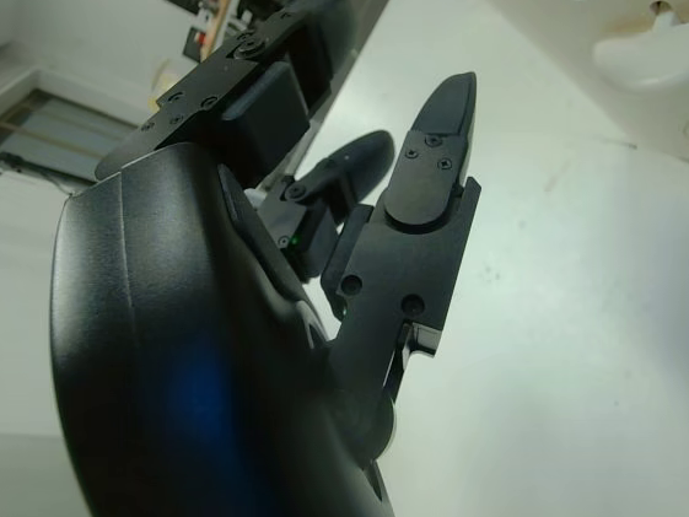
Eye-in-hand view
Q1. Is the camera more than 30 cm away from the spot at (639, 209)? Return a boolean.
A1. false

